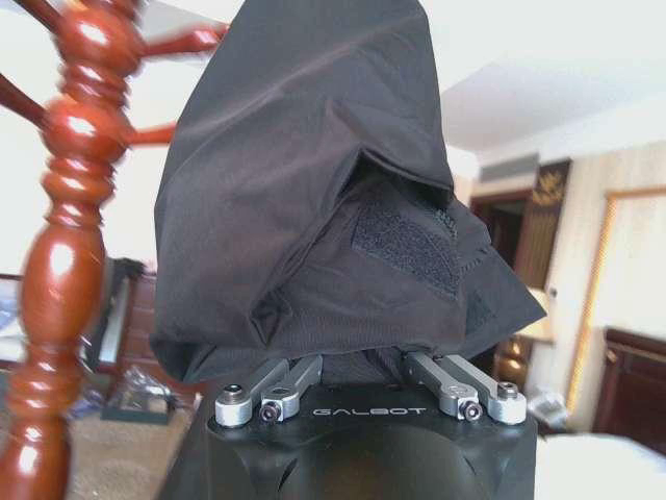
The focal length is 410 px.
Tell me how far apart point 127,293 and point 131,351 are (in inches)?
15.91

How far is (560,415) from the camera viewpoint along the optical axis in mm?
2275

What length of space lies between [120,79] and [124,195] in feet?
10.161

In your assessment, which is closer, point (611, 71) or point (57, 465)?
point (57, 465)

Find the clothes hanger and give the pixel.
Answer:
(68, 208)

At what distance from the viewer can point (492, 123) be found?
123.72 inches

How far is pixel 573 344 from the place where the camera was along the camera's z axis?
2.503 meters

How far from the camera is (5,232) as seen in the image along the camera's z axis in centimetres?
299.2

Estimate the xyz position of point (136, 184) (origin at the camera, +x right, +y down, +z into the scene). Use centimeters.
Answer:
(-155.8, -56.1, 321.3)

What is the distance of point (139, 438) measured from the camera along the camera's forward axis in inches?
92.47

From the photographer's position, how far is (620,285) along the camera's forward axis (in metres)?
2.290

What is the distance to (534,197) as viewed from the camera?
3091mm

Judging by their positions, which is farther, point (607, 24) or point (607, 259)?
point (607, 259)

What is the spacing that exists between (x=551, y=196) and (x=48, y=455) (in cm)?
317.8

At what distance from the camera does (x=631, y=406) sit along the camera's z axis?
205.4 cm

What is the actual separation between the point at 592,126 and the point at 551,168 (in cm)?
38.4

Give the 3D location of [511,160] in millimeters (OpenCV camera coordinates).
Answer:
(1501, -812, 3486)

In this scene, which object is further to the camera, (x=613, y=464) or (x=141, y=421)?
(x=141, y=421)
